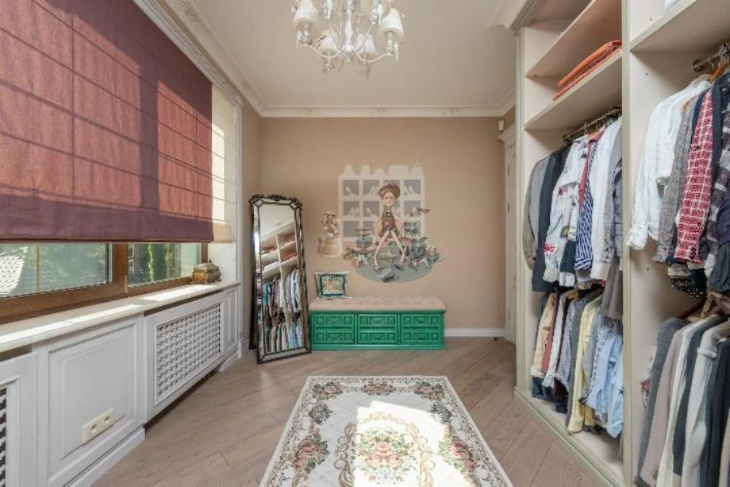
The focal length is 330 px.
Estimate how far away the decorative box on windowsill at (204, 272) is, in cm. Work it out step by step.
Edge pixels: (192, 272), (220, 272)
True size ≈ 23.5 cm
Size in the image = 220 - 192 = 28 px
Depth = focal length * true size / size in the image = 330 * 23.5 / 28 = 277.0 cm
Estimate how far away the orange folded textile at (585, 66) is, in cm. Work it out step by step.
Edge pixels: (558, 86), (620, 40)
True size ≈ 37.5 cm
Size in the image = sqrt((620 - 558)^2 + (86 - 40)^2) = 77 px
Depth = focal length * true size / size in the image = 330 * 37.5 / 77 = 160.7 cm
